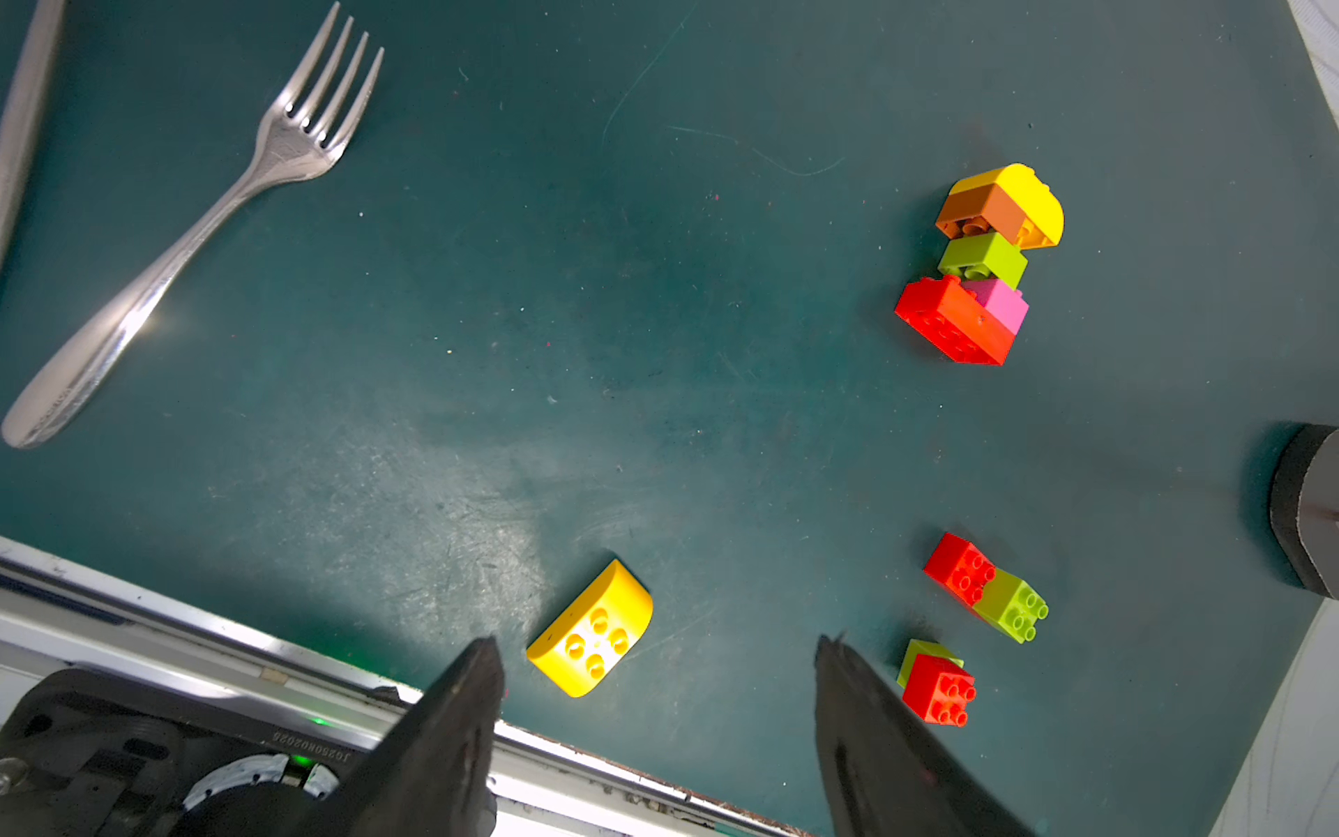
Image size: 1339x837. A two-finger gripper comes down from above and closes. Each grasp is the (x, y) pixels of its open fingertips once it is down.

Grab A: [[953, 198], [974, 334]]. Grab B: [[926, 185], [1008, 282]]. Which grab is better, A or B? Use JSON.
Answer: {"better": "B", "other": "too_narrow"}

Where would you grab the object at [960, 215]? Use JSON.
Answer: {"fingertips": [[919, 258], [972, 368]]}

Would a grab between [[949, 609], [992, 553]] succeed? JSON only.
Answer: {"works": true}

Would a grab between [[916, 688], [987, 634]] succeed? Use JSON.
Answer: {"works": false, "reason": "blocked"}

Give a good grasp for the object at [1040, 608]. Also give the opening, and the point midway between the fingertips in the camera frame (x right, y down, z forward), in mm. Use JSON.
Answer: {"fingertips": [[952, 617], [994, 550]], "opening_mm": 52, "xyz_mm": [212, 114, 320]}

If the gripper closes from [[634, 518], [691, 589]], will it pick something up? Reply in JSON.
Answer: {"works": false, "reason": "misses"}

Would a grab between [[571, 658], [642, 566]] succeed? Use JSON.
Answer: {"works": false, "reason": "finger_hits_object"}

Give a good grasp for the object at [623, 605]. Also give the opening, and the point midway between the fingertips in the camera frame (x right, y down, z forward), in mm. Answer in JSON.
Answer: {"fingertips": [[541, 597], [622, 668]], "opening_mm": 61, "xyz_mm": [-41, 112, 245]}

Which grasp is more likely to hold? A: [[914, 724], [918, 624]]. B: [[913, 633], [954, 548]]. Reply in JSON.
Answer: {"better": "A", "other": "misses"}

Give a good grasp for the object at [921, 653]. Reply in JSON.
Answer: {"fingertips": [[901, 711], [944, 628]]}

